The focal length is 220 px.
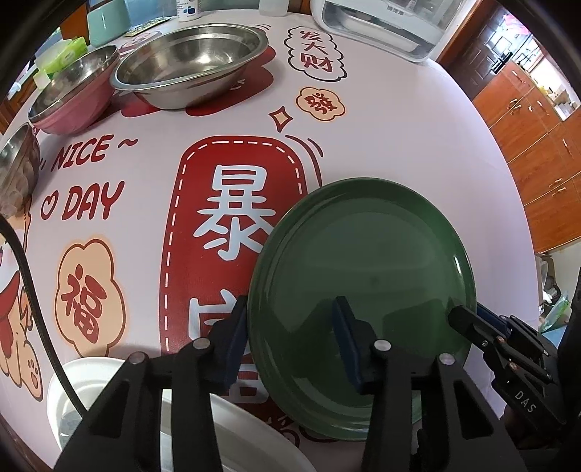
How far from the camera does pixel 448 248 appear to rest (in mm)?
147

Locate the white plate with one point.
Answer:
[86, 381]

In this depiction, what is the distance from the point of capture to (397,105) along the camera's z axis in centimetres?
21.5

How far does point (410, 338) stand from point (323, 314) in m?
0.070

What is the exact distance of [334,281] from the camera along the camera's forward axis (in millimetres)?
131

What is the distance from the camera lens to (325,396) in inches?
4.34

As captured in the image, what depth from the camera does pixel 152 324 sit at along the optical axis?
11.4 centimetres

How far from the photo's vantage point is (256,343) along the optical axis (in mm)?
106

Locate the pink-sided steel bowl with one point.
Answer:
(73,97)

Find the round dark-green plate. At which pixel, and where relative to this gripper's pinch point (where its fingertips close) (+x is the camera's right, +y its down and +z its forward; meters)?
[363, 283], offset (0.047, -0.011, 0.004)

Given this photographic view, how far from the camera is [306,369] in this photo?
0.114 m

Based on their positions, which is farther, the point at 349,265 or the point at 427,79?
the point at 427,79

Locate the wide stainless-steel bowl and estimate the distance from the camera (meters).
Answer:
[192, 69], 0.171 meters

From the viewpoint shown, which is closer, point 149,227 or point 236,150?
point 149,227

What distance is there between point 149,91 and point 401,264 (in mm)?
228

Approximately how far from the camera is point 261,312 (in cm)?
11.4

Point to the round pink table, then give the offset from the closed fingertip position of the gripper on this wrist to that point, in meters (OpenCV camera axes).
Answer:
(399,145), offset (0.112, -0.138, 0.059)

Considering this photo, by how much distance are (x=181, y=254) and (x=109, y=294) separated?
0.062 m

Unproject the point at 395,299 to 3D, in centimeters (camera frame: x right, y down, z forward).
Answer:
(7.2, 3.6, 13.6)

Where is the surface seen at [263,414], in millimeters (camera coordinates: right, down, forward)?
(-16, 104, 109)

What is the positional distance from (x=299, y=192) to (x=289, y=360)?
4.31 inches
